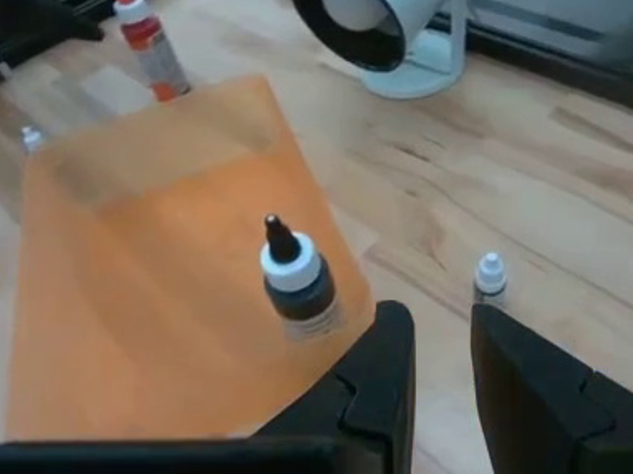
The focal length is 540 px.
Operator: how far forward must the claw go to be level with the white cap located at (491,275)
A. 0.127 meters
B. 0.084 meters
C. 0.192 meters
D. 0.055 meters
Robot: C. 0.192 meters
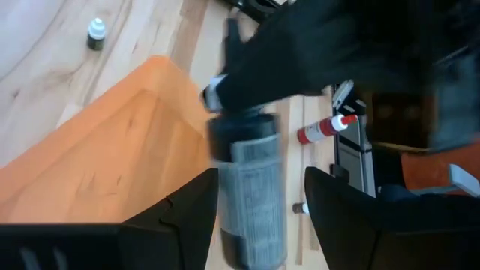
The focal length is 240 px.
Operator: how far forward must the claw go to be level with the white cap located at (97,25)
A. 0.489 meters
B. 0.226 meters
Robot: B. 0.226 meters
